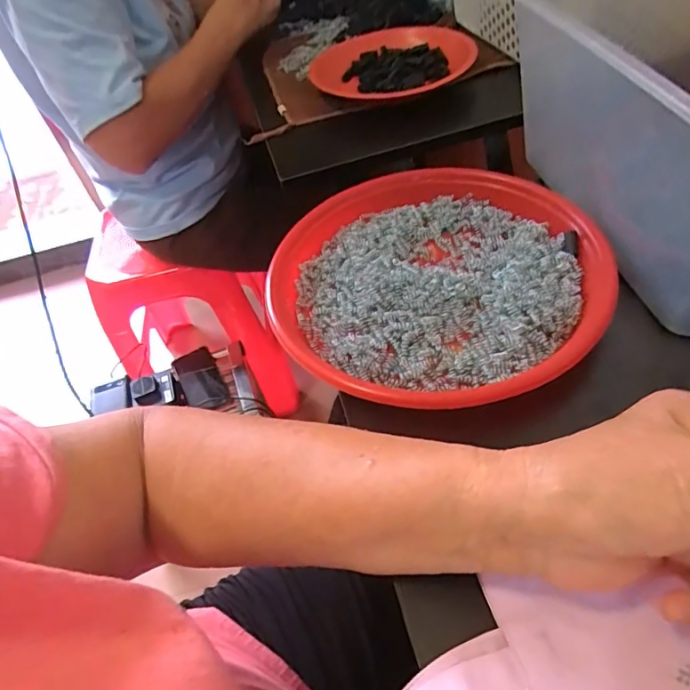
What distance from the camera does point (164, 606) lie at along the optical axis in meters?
0.213

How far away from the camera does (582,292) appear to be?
0.345m

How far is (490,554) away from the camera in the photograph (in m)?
0.209

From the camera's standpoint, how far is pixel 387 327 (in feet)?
1.152

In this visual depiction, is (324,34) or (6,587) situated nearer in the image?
(6,587)

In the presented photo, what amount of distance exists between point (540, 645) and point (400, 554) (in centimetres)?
7.1

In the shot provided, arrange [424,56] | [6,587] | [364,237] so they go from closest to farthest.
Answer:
[6,587] < [364,237] < [424,56]

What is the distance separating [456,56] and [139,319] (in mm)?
778

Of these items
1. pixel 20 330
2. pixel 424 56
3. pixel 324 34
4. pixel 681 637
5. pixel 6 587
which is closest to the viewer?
pixel 6 587

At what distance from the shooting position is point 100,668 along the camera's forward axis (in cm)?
17.9

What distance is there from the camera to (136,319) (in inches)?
40.94

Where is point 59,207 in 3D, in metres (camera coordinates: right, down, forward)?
(-1.152, -0.553, 2.024)

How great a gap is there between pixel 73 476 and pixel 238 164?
28.26 inches

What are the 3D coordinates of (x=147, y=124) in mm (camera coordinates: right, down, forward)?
(-236, -263, 600)

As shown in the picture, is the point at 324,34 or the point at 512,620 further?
the point at 324,34

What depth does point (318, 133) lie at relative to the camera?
2.101 ft

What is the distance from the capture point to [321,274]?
401 mm

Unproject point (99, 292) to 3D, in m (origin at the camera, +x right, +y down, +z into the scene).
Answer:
(-0.461, -0.097, 0.942)

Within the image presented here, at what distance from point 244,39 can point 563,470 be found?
0.728 m

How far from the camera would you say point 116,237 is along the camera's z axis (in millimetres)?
1005

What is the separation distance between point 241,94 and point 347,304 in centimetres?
59.6

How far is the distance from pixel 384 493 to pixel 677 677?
0.469ft

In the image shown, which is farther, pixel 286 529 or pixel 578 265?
pixel 578 265
